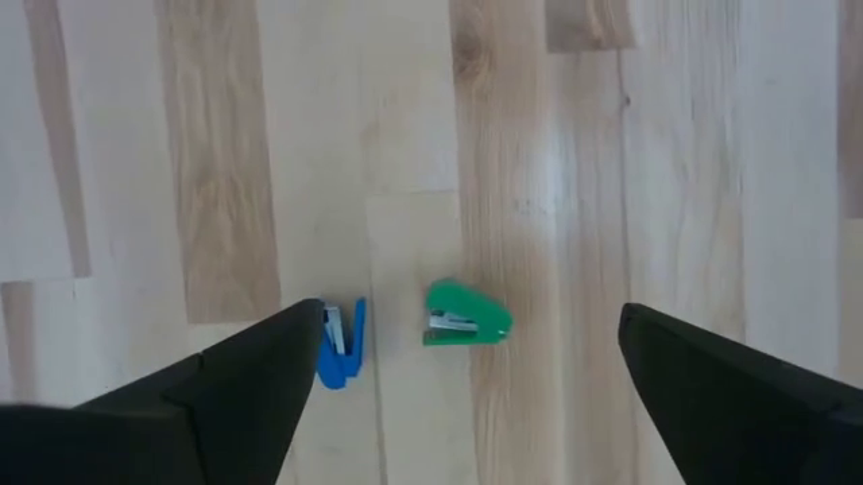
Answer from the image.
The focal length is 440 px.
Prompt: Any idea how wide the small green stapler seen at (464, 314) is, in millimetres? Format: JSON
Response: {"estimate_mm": 25}

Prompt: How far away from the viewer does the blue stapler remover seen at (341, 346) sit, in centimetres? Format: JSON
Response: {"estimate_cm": 19.4}

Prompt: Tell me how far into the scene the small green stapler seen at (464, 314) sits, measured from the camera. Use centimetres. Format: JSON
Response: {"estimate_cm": 19.1}

